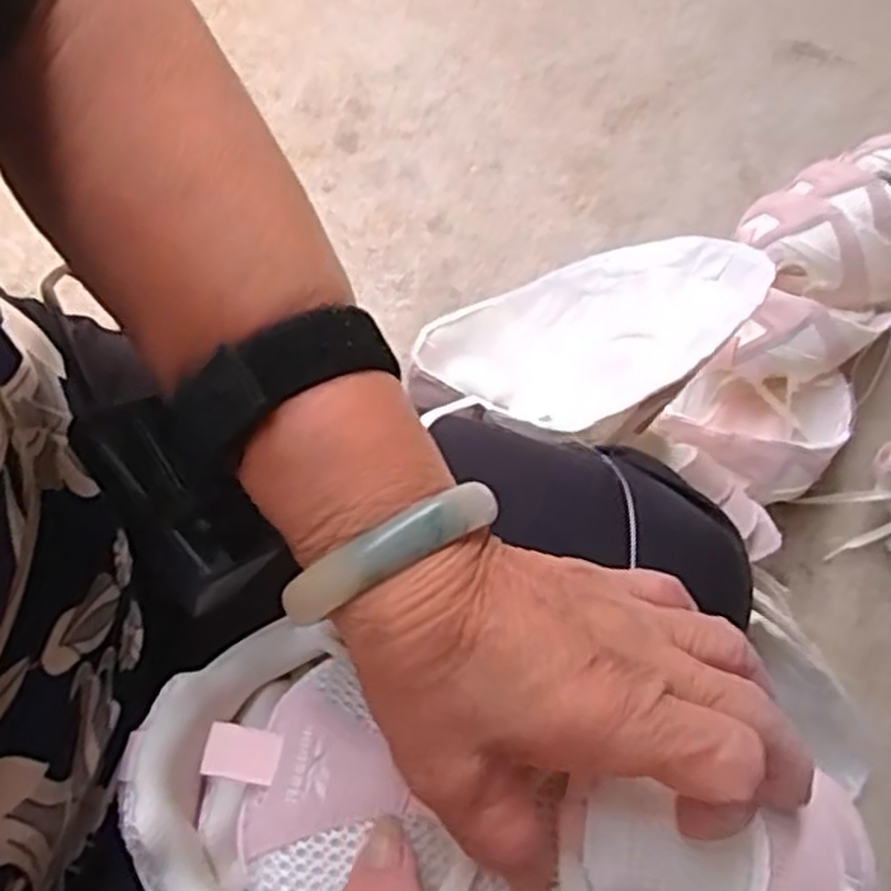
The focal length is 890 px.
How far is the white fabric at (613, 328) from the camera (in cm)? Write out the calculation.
Opposite edges: (419, 408), (773, 263)
True size: about 24.9 cm
Size in the image = sqrt((773 - 419)^2 + (408 - 263)^2) = 383 px
Distance from the camera = focal length * true size / size in the image = 890 * 24.9 / 383 = 57.9 cm
